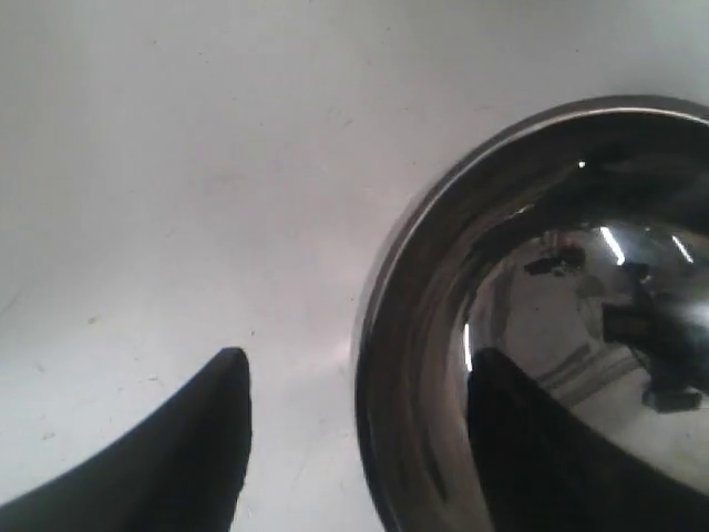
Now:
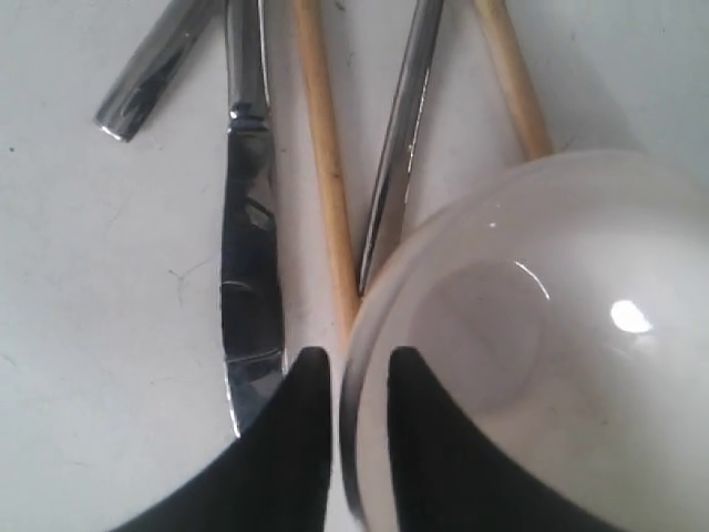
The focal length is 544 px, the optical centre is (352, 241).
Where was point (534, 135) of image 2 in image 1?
out of view
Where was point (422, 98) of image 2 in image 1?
out of view
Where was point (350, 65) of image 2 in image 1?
out of view
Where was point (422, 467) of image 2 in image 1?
on the gripper
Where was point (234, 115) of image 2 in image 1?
out of view
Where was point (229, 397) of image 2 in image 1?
out of view
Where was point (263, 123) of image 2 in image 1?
out of view
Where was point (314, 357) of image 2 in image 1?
on the gripper
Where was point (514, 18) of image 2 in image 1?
out of view
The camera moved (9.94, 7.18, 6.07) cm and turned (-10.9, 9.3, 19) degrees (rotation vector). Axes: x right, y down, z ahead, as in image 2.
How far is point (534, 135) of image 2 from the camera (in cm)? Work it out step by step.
Match in image 1: out of view, so can't triangulate
Depth by eye ≈ 15.6 cm
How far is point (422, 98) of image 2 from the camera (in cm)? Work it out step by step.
Match in image 1: out of view, so can't triangulate
Depth by eye ≈ 15.0 cm
